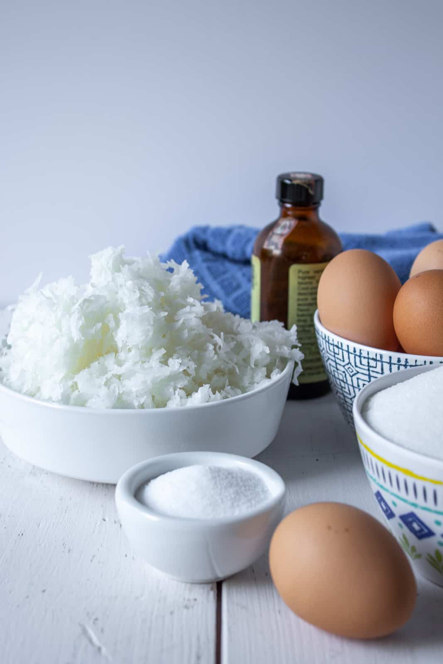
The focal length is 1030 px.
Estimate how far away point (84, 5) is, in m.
0.74
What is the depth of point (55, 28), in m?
0.75
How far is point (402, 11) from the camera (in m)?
0.75
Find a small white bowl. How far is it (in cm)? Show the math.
Pixel: (194, 534)
Endpoints: (119, 517), (275, 528)
Size in pixels = √((275 - 119)² + (528 - 517)²) = 156 px
Real size ≈ 5.8 cm
Distance = focal length · real size / size in pixels = 1030 · 5.8 / 156 = 38.3 cm
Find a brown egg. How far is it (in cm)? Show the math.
Pixel: (342, 570)
Endpoints: (280, 524), (407, 619)
Size in pixels = √((407 - 280)² + (619 - 524)²) = 159 px
Real size ≈ 5.6 cm
Distance = focal length · real size / size in pixels = 1030 · 5.6 / 159 = 36.3 cm
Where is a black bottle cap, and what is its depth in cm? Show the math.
Pixel: (299, 189)
Endpoints: (277, 187), (322, 190)
Size in pixels = √((322 - 277)² + (190 - 187)²) = 45 px
Real size ≈ 2.4 cm
Distance = focal length · real size / size in pixels = 1030 · 2.4 / 45 = 54.9 cm
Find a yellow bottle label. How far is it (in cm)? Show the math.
Pixel: (305, 317)
Endpoints: (301, 264), (310, 381)
Size in pixels = √((310 - 301)² + (381 - 264)²) = 117 px
Real size ≈ 6.4 cm
Distance = focal length · real size / size in pixels = 1030 · 6.4 / 117 = 56.3 cm
